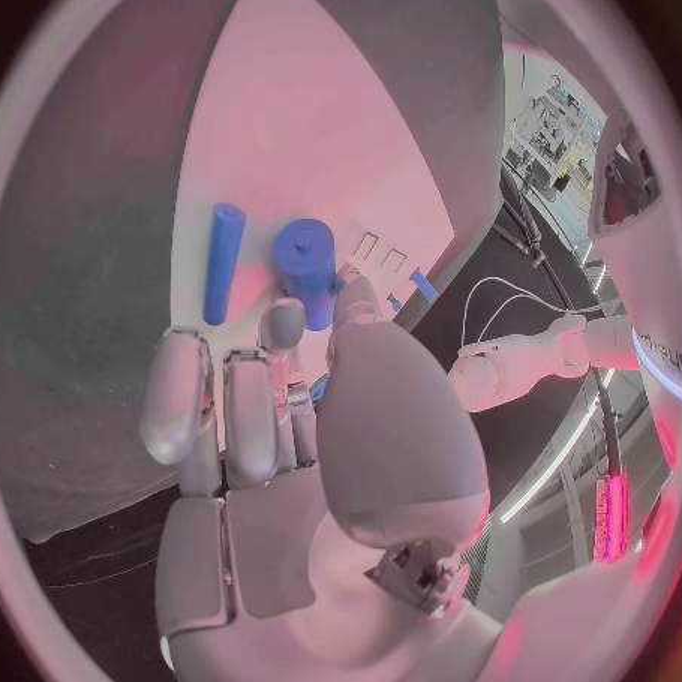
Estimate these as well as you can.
**Question:** Find the depth of point 206,191. Measure in cm. Round it. Answer in JSON.
**Answer:** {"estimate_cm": 6}

**Question:** In this picture, how far from the camera is the slim rod near 224,263? Measure in cm. Round it. Answer in JSON.
**Answer:** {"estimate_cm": 8}

**Question:** How far does point 442,147 lie from the point of view of this shot? Measure in cm. Round it. Answer in JSON.
**Answer:** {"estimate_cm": 14}

**Question:** Please tell me whether point 311,348 or point 294,236 is farther from the camera. Answer in JSON.
**Answer:** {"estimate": "point 311,348"}

